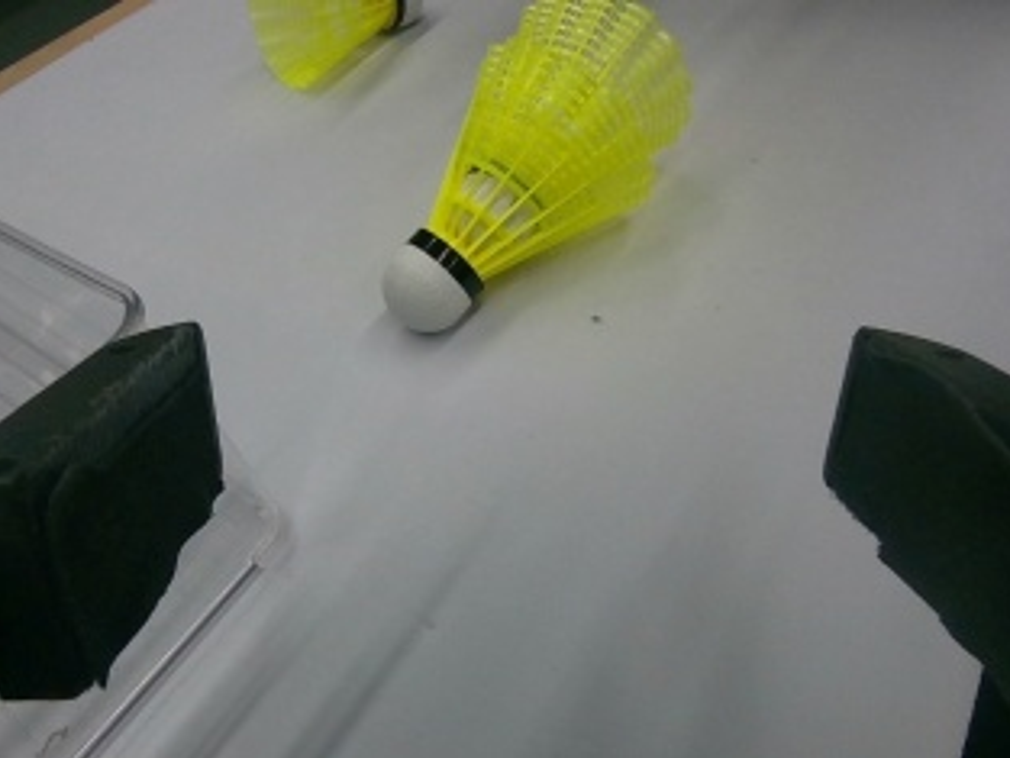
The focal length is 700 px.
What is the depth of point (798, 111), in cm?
25.7
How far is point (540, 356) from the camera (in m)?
0.202
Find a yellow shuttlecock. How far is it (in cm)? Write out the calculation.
Location: (575, 114)
Endpoints: (464, 132), (617, 215)
Apparent size = sqrt((617 - 464)^2 + (215 - 132)^2) = 174 px
Real size ≈ 5.4 cm
Distance from the camera = focal length * real size / apparent size = 700 * 5.4 / 174 = 21.7 cm
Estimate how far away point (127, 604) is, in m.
0.074
